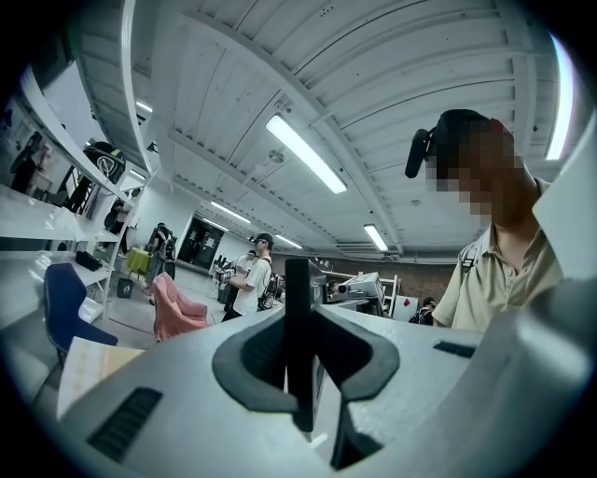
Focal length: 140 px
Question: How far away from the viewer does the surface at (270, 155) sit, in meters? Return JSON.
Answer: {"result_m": 1.516}

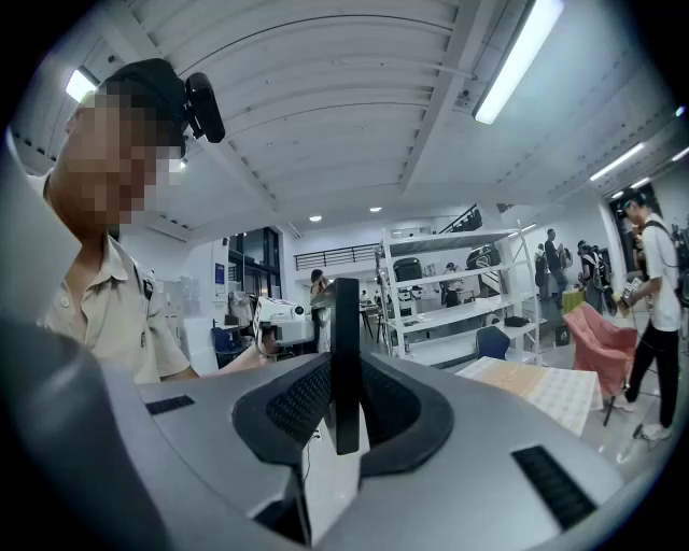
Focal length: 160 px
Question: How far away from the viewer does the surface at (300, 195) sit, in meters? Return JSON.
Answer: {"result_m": 2.210}

